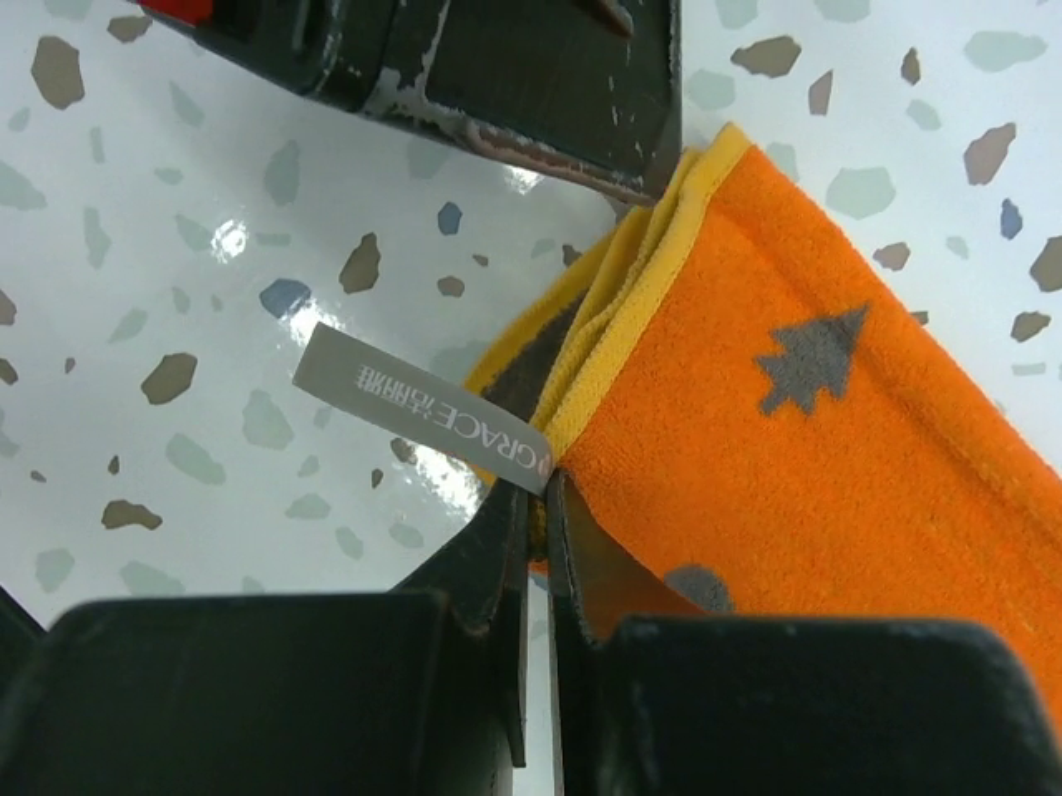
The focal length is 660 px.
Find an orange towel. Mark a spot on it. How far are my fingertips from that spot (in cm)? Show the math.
Where the fingertips would meet: pixel (538, 486), depth: about 14.9 cm
Orange towel: pixel (750, 413), depth: about 19.5 cm
Ahead = object depth - fingertip depth = 19.5 - 14.9 = 4.6 cm
Right of the fingertips: about 6.3 cm
Down from the fingertips: about -1.6 cm
Straight-line distance = sqrt(ahead^2 + right^2 + down^2) = sqrt(4.6^2 + 6.3^2 + (-1.6)^2) = 8.0 cm
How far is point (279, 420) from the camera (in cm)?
20.7
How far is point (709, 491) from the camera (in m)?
0.197
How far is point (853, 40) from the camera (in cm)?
19.5
